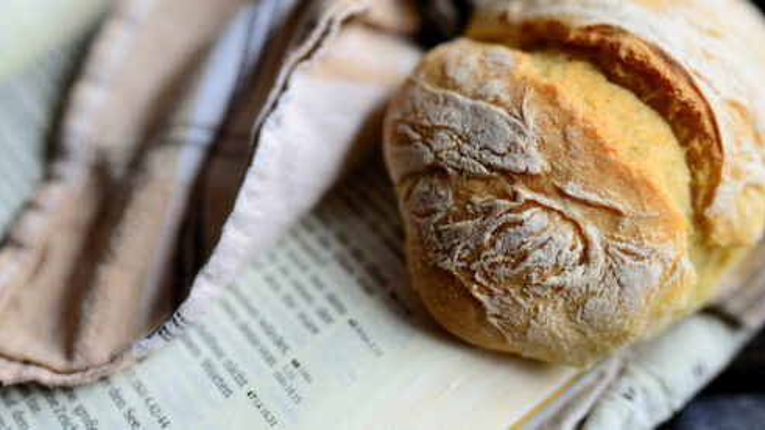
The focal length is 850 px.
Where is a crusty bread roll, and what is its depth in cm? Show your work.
Location: (592, 153)
Edge pixels: (430, 312), (745, 0)
Size in the image = √((745 − 430)² + (312 − 0)²) = 443 px
Real size ≈ 9.8 cm
Depth = focal length × real size / size in the image = 850 × 9.8 / 443 = 18.8 cm
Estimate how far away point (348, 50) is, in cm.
22.6
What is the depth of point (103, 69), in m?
0.263
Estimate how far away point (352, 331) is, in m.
0.200
